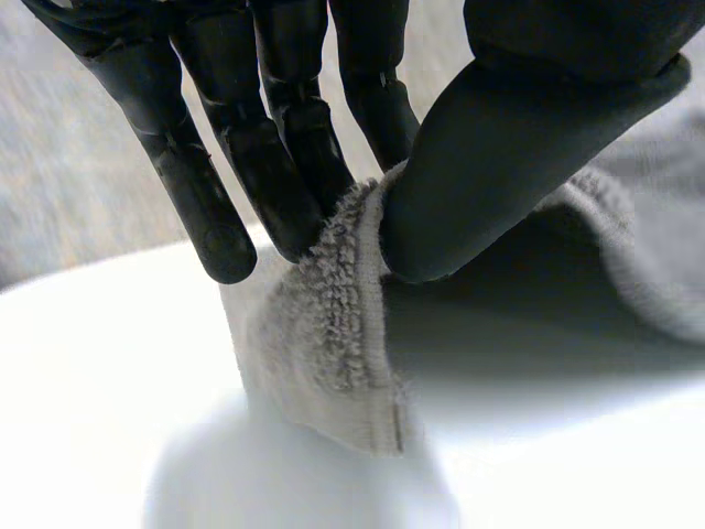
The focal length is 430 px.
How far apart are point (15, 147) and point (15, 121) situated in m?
0.029

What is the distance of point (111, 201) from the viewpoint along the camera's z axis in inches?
21.11

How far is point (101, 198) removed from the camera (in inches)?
21.01

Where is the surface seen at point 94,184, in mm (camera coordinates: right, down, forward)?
(-319, -103, 528)

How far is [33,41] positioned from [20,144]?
0.383ft

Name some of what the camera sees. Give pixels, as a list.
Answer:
- table (100, 365)
- towel (332, 332)

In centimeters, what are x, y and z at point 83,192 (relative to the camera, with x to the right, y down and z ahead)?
(-33.2, -9.3, 52.7)

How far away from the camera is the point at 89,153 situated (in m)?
0.520

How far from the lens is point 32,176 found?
512 mm

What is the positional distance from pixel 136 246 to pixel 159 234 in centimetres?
3.3

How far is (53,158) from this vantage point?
51.3 cm

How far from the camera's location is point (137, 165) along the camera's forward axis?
534 mm

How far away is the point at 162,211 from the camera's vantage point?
1.809ft

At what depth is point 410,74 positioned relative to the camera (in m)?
0.586
